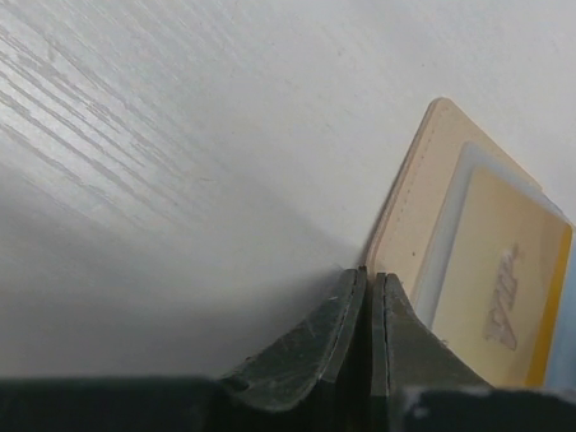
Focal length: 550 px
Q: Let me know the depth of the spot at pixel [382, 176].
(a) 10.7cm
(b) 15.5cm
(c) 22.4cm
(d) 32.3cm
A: (b)
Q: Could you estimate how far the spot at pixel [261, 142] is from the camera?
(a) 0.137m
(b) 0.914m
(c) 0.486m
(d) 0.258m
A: (a)
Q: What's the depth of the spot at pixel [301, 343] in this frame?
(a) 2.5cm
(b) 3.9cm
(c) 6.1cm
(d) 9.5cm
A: (d)
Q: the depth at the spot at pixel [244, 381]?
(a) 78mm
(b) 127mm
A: (a)
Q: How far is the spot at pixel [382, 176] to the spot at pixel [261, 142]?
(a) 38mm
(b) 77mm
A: (a)
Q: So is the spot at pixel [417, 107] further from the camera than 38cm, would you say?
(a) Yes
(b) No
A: (b)
